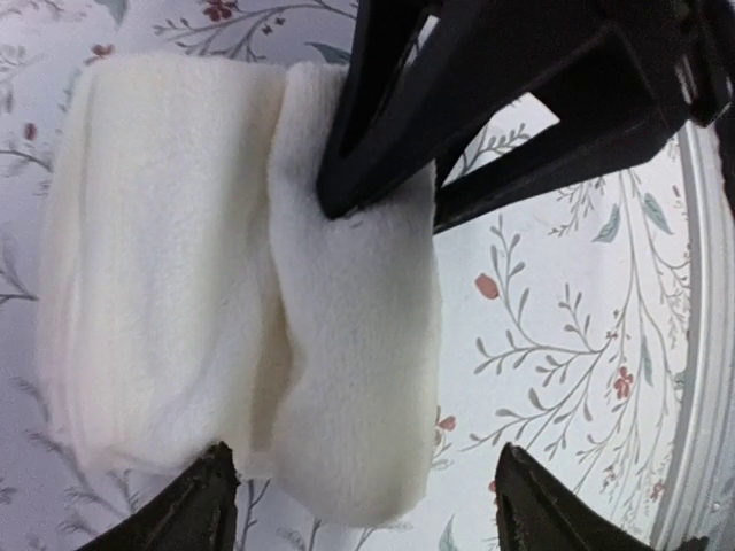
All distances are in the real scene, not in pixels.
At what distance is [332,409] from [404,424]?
0.018 metres

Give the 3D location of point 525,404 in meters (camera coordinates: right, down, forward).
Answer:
(0.064, 0.054, 0.142)

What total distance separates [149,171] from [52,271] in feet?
0.166

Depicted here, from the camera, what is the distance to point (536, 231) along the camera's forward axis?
149 millimetres

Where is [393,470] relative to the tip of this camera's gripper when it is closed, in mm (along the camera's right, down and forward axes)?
(7, -3, -6)

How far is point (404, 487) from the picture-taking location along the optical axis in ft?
0.292

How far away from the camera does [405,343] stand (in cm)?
9.0

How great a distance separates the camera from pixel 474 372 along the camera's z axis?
5.39 inches

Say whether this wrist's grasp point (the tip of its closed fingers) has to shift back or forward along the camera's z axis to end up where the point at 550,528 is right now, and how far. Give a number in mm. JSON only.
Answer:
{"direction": "back", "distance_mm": 32}

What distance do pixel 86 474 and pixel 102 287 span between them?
0.229 ft

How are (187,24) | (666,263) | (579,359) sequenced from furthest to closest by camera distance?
(666,263), (579,359), (187,24)

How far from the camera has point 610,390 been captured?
0.155 m

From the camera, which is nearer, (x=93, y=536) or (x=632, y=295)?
(x=93, y=536)

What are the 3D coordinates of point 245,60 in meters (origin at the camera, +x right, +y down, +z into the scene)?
(-0.043, -0.076, 0.123)

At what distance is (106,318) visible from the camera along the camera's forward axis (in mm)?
93

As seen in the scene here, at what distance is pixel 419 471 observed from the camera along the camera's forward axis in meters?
0.092

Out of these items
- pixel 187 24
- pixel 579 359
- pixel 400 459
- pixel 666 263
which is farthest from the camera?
pixel 666 263

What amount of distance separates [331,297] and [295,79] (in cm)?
6.4

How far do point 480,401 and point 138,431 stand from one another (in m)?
0.117

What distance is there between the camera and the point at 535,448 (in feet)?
0.467

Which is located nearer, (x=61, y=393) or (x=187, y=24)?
(x=61, y=393)

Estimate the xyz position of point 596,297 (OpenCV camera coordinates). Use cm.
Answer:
(10.4, 1.2, 15.5)

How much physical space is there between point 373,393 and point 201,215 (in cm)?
6.4

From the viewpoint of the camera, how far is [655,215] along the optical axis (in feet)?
0.566

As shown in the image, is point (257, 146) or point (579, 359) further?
point (579, 359)

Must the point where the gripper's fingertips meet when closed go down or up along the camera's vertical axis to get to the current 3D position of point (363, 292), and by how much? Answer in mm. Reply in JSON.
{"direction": "up", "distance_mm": 47}

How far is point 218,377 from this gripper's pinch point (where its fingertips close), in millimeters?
48
